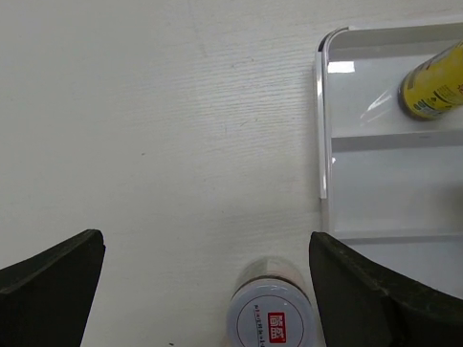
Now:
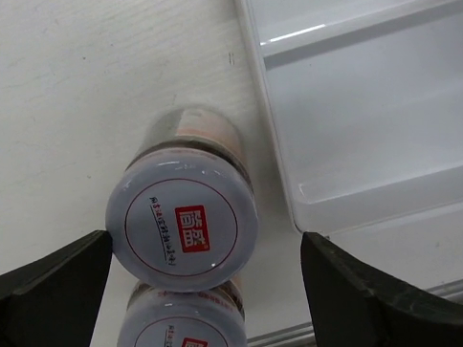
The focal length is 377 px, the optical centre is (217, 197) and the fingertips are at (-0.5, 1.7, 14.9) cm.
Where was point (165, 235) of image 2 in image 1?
[259, 330]
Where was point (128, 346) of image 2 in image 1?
out of view
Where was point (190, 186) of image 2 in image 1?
[277, 300]
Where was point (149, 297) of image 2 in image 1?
out of view
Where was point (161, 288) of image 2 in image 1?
out of view
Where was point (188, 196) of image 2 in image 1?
[276, 306]
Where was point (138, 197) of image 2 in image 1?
[247, 304]
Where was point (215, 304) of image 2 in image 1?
out of view
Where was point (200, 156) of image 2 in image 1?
[283, 284]
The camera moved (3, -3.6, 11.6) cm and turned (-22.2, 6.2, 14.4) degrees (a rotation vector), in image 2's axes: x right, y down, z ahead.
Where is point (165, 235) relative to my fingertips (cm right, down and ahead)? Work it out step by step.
Match in image 1: (259, 330)
Lens distortion: small
Corrected for the turn = (259, 330) rotated by (22.2, -6.2, -14.4) degrees = (229, 171)
Parallax in x = 229 - 165 = 64 px
Pixels from centre = 229 - 217 = 12 px
Depth = (focal length · move right - pixels from centre · move ahead) / parallax = (377 · 3 - 12 · 11.6) / 64 = (1131 - 139.2) / 64 = 991.8 / 64 = 15.5 cm
Right of the camera = (x - centre x) · depth / focal length = (165 - 217) · 15.5 / 377 = -2.1 cm
Down from the camera = (y - centre y) · depth / focal length = (235 - 197) · 15.5 / 377 = 1.6 cm
Offset = (right, down, depth) - fingertips = (-2.1, 1.6, 15.5) - (-0.5, 1.7, 14.9) = (-1.6, -0.1, 0.6) cm
Between the fingers? yes
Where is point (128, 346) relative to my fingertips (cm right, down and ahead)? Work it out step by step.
Match in image 1: out of view, so can't triangulate
Depth ≈ 17.2 cm
Right of the camera = (x - centre x) · depth / focal length = (128 - 217) · 17.2 / 377 = -4.1 cm
Down from the camera = (y - centre y) · depth / focal length = (346 - 197) · 17.2 / 377 = 6.8 cm
Offset = (right, down, depth) - fingertips = (-4.1, 6.8, 17.2) - (-0.5, 1.7, 14.9) = (-3.6, 5.1, 2.3) cm
Between the fingers? no
